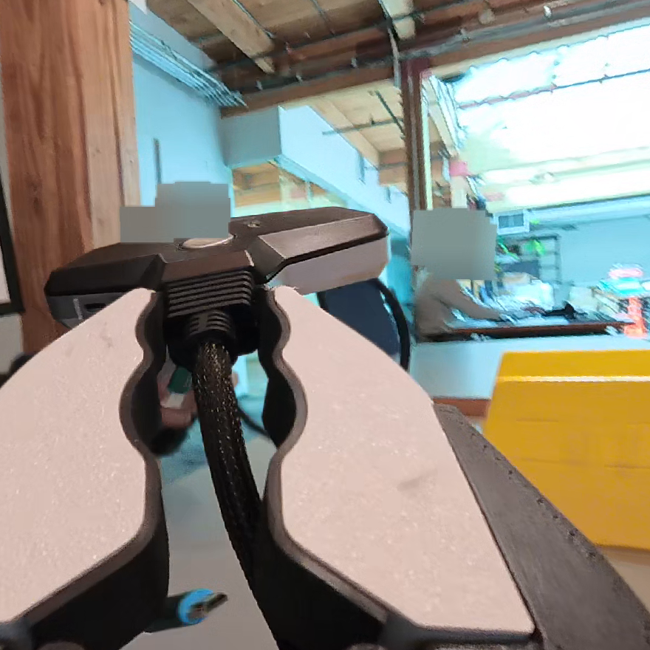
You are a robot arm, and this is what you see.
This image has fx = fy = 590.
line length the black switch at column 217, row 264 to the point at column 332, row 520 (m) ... 0.085
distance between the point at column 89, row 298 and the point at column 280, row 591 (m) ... 0.112
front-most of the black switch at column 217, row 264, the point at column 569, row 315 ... black switch at column 217, row 264
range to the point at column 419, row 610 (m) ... 0.067
